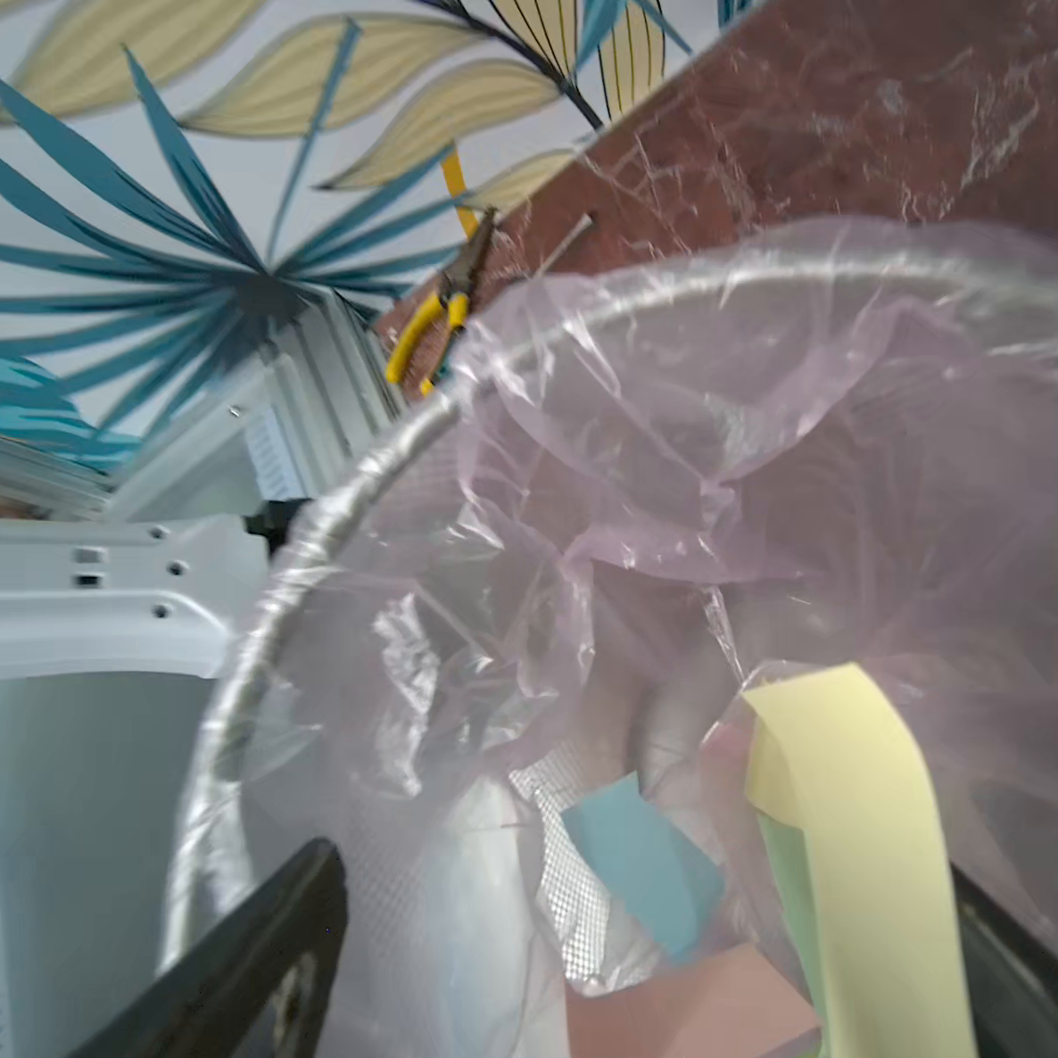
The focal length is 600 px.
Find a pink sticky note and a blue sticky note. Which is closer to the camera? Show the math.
Pink sticky note: pixel (717, 1012), depth ≈ 17.8 cm
Blue sticky note: pixel (646, 860), depth ≈ 25.8 cm
Comparison: 17.8 < 25.8
Closer to the camera: pink sticky note
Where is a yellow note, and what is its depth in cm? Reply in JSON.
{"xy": [896, 927], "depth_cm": 7.4}
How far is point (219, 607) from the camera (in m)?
0.263
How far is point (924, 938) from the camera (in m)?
0.072
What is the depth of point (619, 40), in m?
0.506
